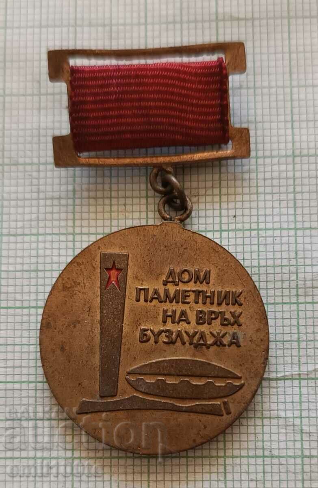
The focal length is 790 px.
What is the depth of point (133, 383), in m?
0.105
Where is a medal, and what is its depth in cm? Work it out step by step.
Position in the image: (154, 327)
Opposite edges: (145, 70), (163, 454)
Apparent size = sqrt((163 - 145)^2 + (454 - 70)^2) = 384 px
Real size: about 5.2 cm
Distance from the camera = focal length * real size / apparent size = 790 * 5.2 / 384 = 10.7 cm
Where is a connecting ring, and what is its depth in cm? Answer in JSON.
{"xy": [170, 193], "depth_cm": 11.2}
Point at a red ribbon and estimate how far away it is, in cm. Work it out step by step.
Position in the image: (148, 105)
Opposite edges: (70, 109), (227, 101)
Apparent size = sqrt((227 - 70)^2 + (109 - 101)^2) = 157 px
Real size: about 2.2 cm
Distance from the camera = focal length * real size / apparent size = 790 * 2.2 / 157 = 11.1 cm
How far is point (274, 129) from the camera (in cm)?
11.5
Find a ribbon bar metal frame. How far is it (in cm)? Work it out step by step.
Position in the image: (235, 133)
Opposite edges: (53, 137), (229, 102)
Apparent size = sqrt((229 - 53)^2 + (137 - 102)^2) = 179 px
Real size: about 2.5 cm
Distance from the camera = focal length * real size / apparent size = 790 * 2.5 / 179 = 11.0 cm
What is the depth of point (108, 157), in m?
0.112
